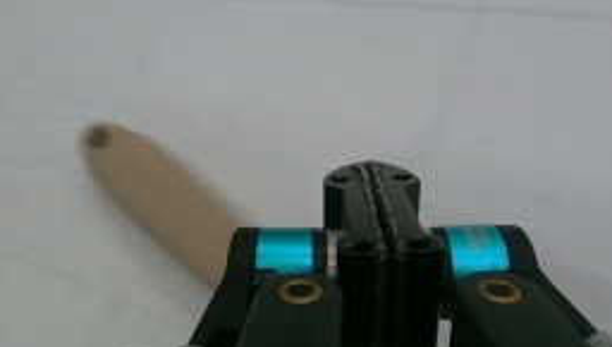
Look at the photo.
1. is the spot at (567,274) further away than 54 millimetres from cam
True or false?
true
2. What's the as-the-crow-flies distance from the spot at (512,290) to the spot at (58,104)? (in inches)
8.5
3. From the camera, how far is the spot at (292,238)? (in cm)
8.5
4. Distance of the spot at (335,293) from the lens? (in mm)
67
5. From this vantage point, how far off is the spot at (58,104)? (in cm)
23.0
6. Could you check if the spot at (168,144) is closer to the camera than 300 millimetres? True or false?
true
